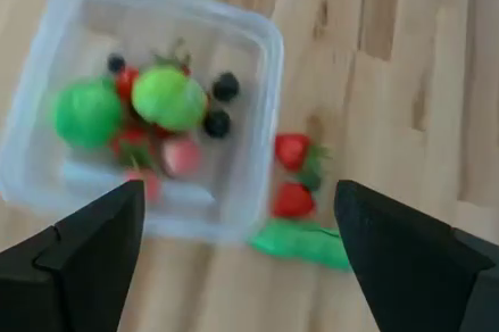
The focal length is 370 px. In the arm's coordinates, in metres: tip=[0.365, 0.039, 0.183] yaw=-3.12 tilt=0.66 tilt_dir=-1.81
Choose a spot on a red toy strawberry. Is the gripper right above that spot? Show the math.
Red toy strawberry: at (293, 205)
Spot straight below the gripper: (188, 224)
Offset right in the image: about 0.089 m
Offset up in the image: about 0.017 m
Image right, in the arm's axes = (cos(yaw), sin(yaw)) = (cos(-3.12), sin(-3.12)) = (-1.000, -0.022)
Image up, in the arm's axes = (-sin(yaw), cos(yaw)) = (0.022, -1.000)
Move = offset right * image right + offset up * image up = 0.089 * (-1.000, -0.022) + 0.017 * (0.022, -1.000) = (-0.089, -0.019) m
Target = tip + move = (0.365, 0.039) + (-0.089, -0.019) = (0.276, 0.020) m
Length of the move = sqrt((-0.089)^2 + (-0.019)^2) = 0.091 m
Lined up (within 0.02 m)? 0.091 >= 0.02, so no
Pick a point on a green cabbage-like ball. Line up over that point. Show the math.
Green cabbage-like ball: at (169, 96)
Spot straight below the gripper: (188, 224)
Offset right in the image: about -0.015 m
Offset up in the image: about 0.093 m
Image right, in the arm's axes = (cos(yaw), sin(yaw)) = (cos(-3.12), sin(-3.12)) = (-1.000, -0.022)
Image up, in the arm's axes = (-sin(yaw), cos(yaw)) = (0.022, -1.000)
Move = offset right * image right + offset up * image up = -0.015 * (-1.000, -0.022) + 0.093 * (0.022, -1.000) = (0.017, -0.093) m
Target = tip + move = (0.365, 0.039) + (0.017, -0.093) = (0.382, -0.054) m
Length of the move = sqrt(0.017^2 + (-0.093)^2) = 0.095 m
Lined up to begin with (within 0.02 m)? 0.095 >= 0.02, so no
